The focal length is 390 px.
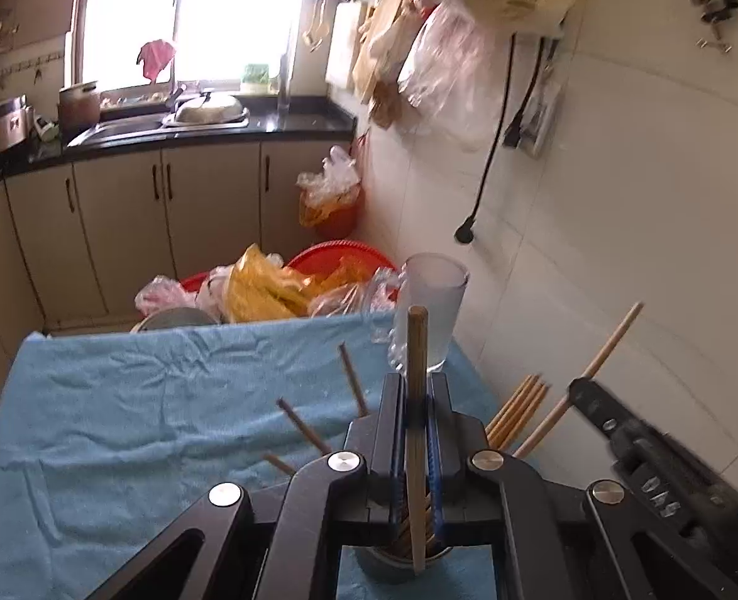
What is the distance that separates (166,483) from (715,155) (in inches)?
25.96

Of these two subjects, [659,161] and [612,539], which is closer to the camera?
[612,539]

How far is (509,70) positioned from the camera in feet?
1.636

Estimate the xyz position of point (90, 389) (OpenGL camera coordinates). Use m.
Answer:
(-0.375, -0.121, -0.407)

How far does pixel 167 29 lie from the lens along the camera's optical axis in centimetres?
131.1

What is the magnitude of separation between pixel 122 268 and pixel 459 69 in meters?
1.408

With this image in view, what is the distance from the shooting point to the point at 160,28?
4.254 feet

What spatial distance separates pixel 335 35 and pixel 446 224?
1134 millimetres

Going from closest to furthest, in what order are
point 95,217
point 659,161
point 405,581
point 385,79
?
point 405,581
point 659,161
point 385,79
point 95,217

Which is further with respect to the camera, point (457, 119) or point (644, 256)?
point (457, 119)

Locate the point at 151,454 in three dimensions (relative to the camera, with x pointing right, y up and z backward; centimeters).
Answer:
(-24.8, -17.3, -36.0)

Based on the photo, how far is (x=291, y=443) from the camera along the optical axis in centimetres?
40.8

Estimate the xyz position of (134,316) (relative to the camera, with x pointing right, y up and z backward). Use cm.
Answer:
(-103.0, -8.1, -146.4)

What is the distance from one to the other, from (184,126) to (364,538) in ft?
4.966

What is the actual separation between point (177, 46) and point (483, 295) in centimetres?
177.3

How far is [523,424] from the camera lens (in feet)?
0.806

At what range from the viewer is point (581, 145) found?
0.422 meters

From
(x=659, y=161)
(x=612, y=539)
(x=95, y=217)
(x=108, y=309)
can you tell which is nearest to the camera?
(x=612, y=539)

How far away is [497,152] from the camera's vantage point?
23.32 inches

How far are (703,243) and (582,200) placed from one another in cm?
18.5

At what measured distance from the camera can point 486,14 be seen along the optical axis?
0.381 meters

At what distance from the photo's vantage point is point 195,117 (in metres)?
1.247

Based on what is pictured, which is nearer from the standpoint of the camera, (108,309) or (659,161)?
(659,161)
